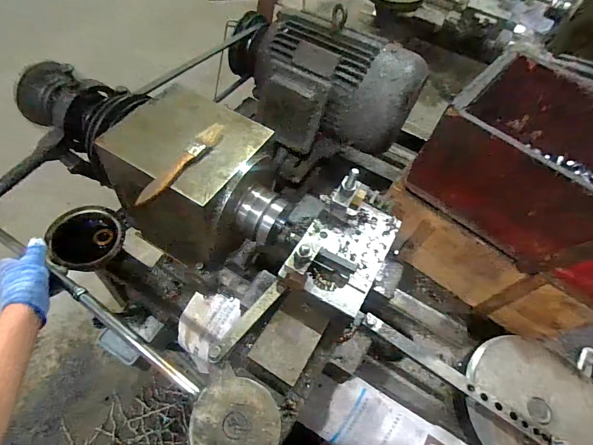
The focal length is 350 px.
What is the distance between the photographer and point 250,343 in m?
0.45

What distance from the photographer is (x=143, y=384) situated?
1150mm

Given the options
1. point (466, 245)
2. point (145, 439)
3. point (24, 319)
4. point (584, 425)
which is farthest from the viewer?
point (145, 439)

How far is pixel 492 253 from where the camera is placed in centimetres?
59.2

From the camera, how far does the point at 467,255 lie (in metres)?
0.63

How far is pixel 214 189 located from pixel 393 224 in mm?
274

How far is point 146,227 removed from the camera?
24.92 inches

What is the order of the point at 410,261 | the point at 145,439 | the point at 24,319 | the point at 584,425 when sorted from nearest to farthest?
the point at 24,319, the point at 584,425, the point at 410,261, the point at 145,439

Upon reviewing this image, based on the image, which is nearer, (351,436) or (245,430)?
(245,430)

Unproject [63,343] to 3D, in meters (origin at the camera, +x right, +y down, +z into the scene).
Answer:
(-0.841, 0.436, 1.177)

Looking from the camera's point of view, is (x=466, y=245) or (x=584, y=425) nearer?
(x=584, y=425)

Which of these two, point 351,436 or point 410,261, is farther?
point 410,261

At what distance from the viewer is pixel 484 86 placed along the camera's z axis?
534mm

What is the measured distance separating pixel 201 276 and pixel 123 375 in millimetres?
911

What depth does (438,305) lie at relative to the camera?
2.284 feet

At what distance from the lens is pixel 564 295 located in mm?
552

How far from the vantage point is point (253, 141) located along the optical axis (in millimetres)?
458

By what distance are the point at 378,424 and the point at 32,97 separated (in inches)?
28.92

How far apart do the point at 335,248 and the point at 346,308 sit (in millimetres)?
91

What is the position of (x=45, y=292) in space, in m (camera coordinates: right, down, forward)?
(-0.331, 0.092, 0.431)

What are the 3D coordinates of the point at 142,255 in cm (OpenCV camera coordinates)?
(-29.6, 6.2, 64.4)

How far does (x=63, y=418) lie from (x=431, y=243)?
1.23 meters

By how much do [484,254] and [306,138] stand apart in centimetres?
36.4
